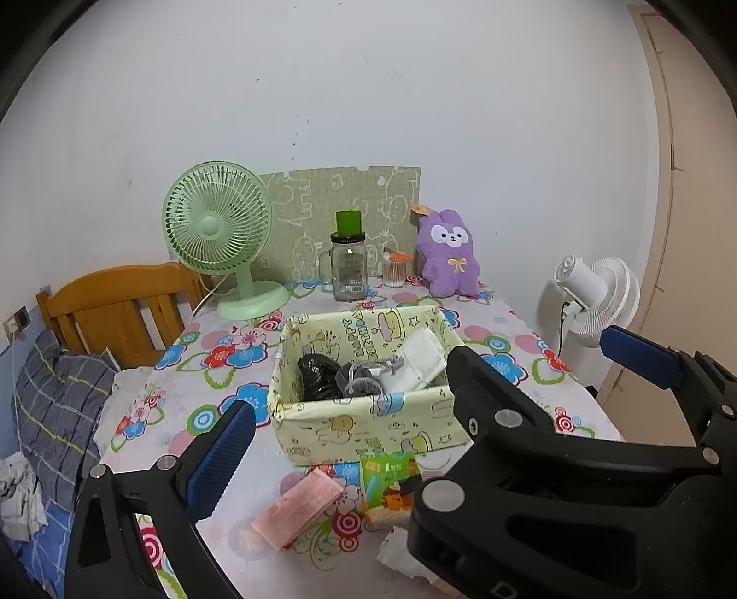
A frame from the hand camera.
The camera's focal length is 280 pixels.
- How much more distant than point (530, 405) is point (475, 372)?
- 22 millimetres.
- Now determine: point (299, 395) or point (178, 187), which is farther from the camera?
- Point (178, 187).
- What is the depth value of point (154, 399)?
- 325 millimetres.
